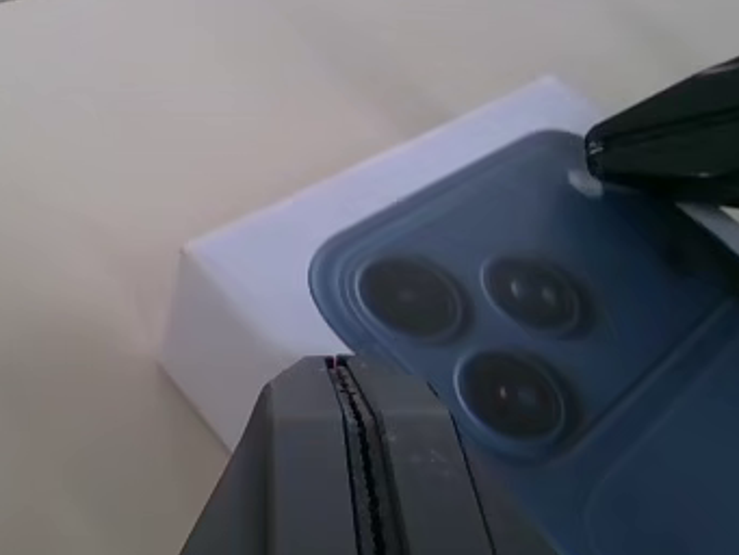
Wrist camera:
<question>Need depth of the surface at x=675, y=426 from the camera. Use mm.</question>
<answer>The surface at x=675, y=426 sits about 132 mm away.</answer>
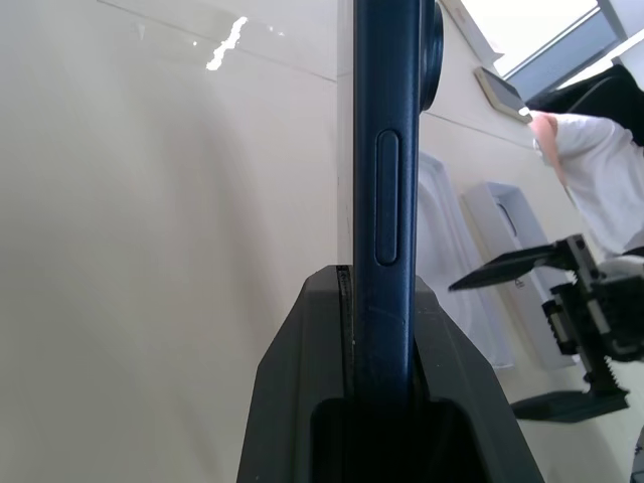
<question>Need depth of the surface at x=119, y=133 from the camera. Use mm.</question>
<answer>The surface at x=119, y=133 sits about 169 mm away.</answer>
